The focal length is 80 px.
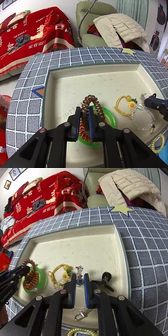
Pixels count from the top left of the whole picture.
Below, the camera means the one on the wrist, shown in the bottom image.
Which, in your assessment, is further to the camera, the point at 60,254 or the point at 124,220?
the point at 124,220

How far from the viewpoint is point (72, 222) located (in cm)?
28.4

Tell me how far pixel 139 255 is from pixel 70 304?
16.9 centimetres

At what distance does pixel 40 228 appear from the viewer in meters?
0.34

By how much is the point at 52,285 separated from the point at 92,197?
28.10 inches

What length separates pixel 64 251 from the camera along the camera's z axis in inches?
8.07

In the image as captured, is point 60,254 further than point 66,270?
Yes

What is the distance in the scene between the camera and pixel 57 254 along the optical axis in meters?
0.20

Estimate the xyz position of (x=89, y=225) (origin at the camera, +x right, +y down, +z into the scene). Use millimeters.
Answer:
(14, -67, 196)

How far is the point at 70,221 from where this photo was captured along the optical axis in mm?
291

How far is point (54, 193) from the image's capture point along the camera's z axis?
0.79 m

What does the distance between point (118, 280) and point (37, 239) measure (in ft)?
0.89

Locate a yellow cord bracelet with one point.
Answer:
(57, 272)

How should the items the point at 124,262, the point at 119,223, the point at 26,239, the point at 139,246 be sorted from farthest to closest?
the point at 26,239 > the point at 119,223 > the point at 139,246 > the point at 124,262

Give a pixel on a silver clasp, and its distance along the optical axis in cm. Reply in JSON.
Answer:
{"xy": [80, 315], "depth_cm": 10.7}

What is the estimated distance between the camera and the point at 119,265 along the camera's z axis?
0.15 metres

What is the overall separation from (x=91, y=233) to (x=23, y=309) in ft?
0.69

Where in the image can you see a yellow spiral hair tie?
(81, 332)

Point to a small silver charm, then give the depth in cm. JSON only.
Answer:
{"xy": [79, 271], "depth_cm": 13.6}

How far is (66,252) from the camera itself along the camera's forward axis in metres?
0.20

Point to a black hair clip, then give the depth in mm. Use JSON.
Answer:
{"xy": [105, 280], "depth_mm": 121}

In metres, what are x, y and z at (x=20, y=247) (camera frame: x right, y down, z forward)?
(-0.307, -0.024, 0.292)

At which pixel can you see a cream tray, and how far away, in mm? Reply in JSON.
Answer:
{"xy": [76, 245], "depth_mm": 207}
